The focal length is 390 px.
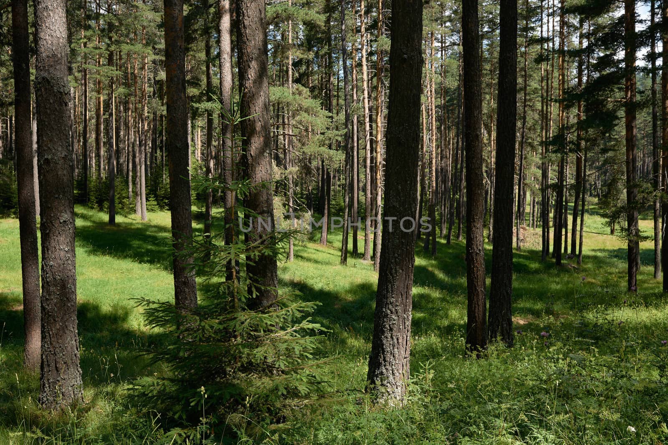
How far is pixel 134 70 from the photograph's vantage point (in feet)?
97.8

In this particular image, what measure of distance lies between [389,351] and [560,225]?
2088 cm

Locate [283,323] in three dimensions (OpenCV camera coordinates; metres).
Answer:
(-0.50, 0.99, 3.86)

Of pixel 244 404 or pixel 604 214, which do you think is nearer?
pixel 244 404

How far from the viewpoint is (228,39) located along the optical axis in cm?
885

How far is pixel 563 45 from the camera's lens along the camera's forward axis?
22625 mm

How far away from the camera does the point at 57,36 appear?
5.02 meters

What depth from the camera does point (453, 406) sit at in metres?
3.98

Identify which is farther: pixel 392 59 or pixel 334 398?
pixel 392 59

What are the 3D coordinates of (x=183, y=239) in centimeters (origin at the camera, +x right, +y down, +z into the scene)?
(-145, 16, 379)

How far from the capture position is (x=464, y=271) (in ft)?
76.9

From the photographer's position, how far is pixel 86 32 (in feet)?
70.2

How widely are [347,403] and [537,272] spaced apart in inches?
867

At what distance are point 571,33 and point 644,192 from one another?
13.1 m

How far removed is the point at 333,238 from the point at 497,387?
23619 mm

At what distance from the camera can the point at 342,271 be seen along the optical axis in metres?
18.2

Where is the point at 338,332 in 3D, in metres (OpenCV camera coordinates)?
(0.14, 3.15, 11.27)

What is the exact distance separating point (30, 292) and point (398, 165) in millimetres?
6889

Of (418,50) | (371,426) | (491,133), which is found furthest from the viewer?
(491,133)

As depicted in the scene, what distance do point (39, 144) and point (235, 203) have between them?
109 inches

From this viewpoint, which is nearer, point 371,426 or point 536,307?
point 371,426

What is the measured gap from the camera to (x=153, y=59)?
87.5 ft

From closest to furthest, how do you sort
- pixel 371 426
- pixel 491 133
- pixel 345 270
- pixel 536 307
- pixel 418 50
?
pixel 371 426 < pixel 418 50 < pixel 536 307 < pixel 345 270 < pixel 491 133
